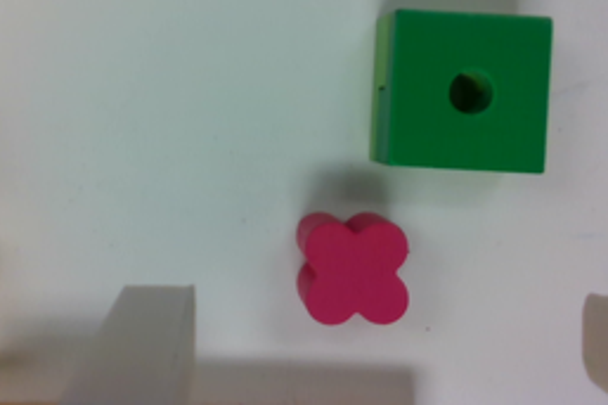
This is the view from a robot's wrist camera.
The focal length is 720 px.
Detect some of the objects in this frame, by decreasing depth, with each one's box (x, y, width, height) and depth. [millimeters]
green block: [371, 9, 183, 164]; 287 mm
red block: [298, 213, 111, 111]; 277 mm

